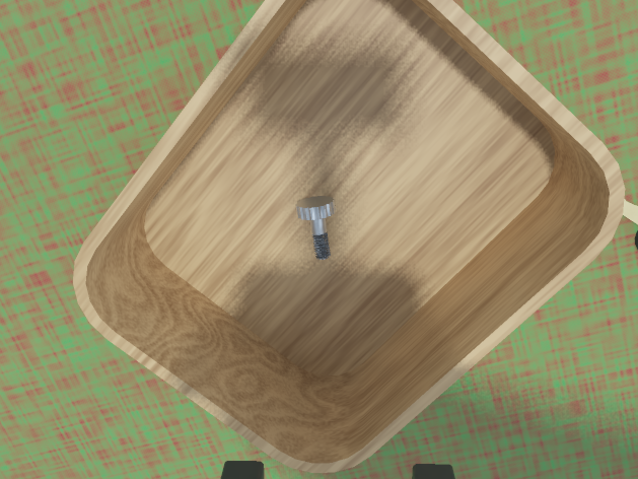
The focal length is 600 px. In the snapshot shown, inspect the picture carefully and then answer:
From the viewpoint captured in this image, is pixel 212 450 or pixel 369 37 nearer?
pixel 369 37

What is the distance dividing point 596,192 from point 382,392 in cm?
10.1

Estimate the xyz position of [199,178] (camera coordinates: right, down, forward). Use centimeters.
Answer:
(-4.6, -2.4, 23.1)

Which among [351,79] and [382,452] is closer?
[351,79]

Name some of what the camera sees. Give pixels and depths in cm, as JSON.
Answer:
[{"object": "bolt", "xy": [317, 222], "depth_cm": 22.3}, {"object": "bin", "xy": [402, 229], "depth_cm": 23.3}]

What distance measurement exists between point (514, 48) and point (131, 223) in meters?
0.150

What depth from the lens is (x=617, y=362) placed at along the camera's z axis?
0.249 m

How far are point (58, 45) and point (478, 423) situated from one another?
228mm

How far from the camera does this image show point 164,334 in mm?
213

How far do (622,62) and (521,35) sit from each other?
3.6 centimetres

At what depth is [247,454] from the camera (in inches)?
11.06

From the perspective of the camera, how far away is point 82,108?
22.8 cm

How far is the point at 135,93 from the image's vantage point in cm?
22.5

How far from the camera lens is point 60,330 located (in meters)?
0.264

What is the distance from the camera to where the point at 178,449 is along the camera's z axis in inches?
11.14

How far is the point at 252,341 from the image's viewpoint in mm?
248

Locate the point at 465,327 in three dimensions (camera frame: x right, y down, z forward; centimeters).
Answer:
(4.9, 2.9, 20.3)
